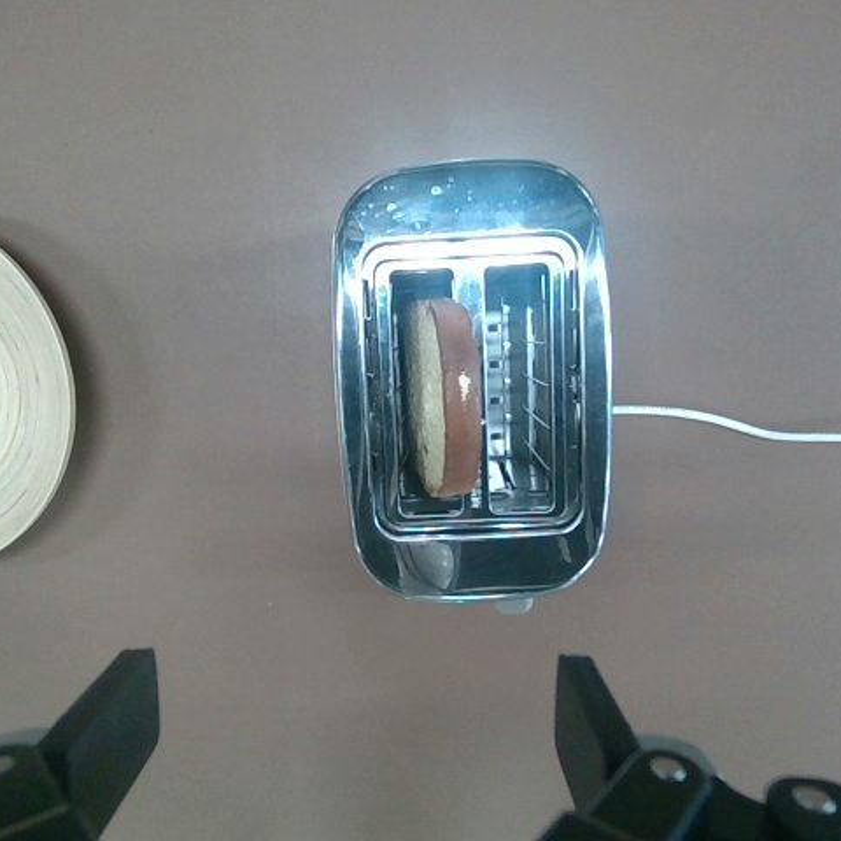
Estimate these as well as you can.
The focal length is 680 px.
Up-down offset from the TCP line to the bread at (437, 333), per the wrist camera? 3.3 inches up
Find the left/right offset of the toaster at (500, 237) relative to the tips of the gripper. 2.4 inches right
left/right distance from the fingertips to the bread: 1.0 inches right
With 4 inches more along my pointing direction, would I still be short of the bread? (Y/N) Y
